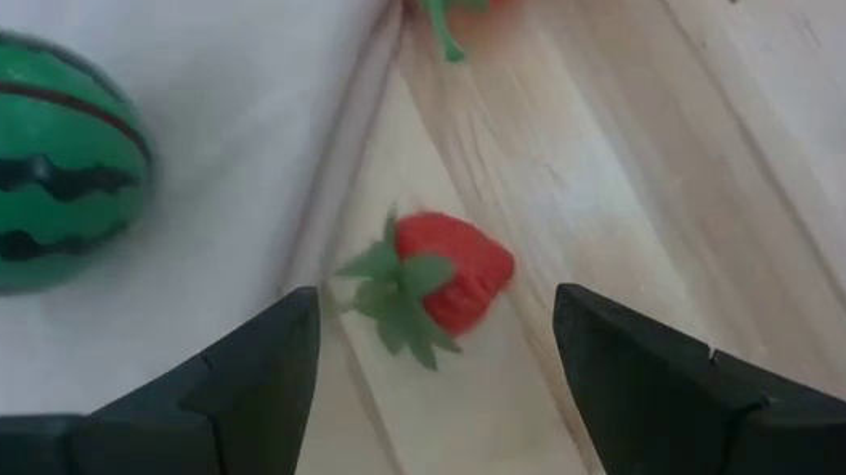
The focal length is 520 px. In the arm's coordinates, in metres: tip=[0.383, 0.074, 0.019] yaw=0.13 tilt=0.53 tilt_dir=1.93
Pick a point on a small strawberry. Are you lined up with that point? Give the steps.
Small strawberry: at (435, 270)
Going straight down, the gripper lands at: (440, 302)
Gap right in the image ≈ -0.001 m
Gap up in the image ≈ 0.007 m
Image right, in the arm's axes = (cos(yaw), sin(yaw)) = (cos(0.13), sin(0.13)) = (0.992, 0.130)
Image up, in the arm's axes = (-sin(yaw), cos(yaw)) = (-0.130, 0.992)
Move = gap right · image right + gap up · image up = -0.001 · (0.992, 0.130) + 0.007 · (-0.130, 0.992) = (-0.002, 0.007) m
Goal = tip + move = (0.383, 0.074) + (-0.002, 0.007) = (0.381, 0.081) m
Distance to move = √((-0.002)² + 0.007²) = 0.007 m
Lined up (within 0.02 m)? 0.007 < 0.02, so yes
